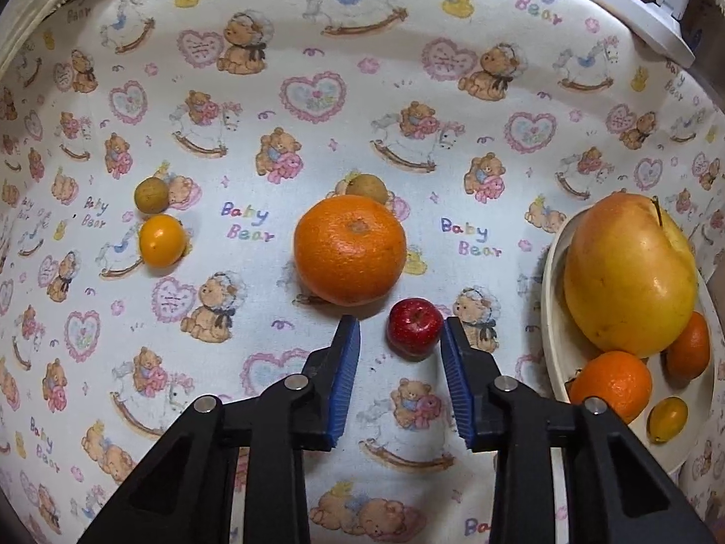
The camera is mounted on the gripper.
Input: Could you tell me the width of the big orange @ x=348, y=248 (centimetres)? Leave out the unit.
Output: 4.8
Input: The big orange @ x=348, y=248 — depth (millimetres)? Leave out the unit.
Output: 121
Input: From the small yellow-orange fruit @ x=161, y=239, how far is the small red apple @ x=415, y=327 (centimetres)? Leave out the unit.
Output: 13.1
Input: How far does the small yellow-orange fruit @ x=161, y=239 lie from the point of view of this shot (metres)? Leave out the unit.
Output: 0.122
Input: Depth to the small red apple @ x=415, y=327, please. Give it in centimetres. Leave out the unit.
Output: 12.8
